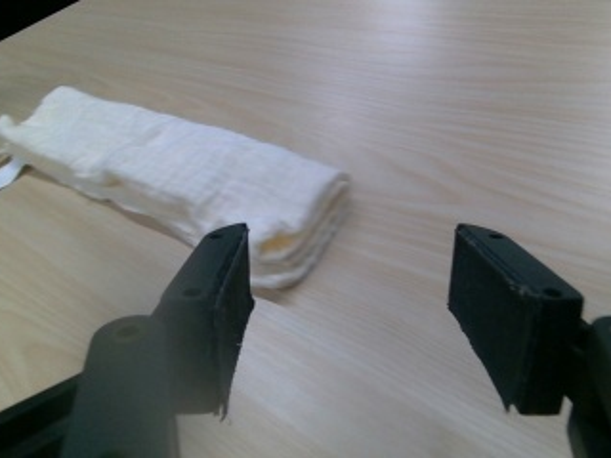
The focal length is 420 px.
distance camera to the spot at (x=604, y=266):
0.168 m
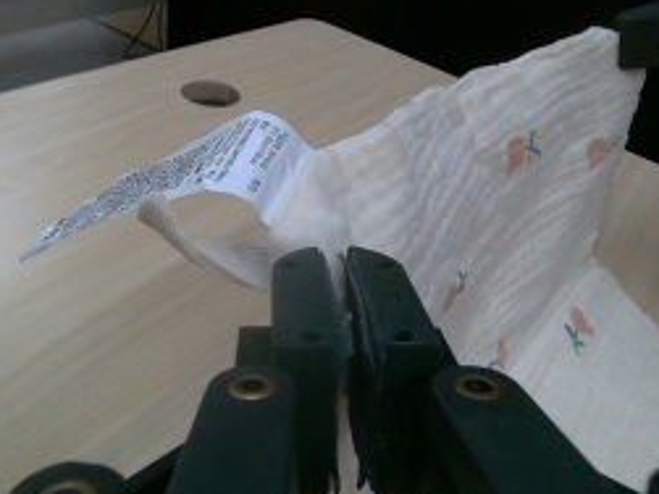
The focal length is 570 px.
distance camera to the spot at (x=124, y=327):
0.266 m
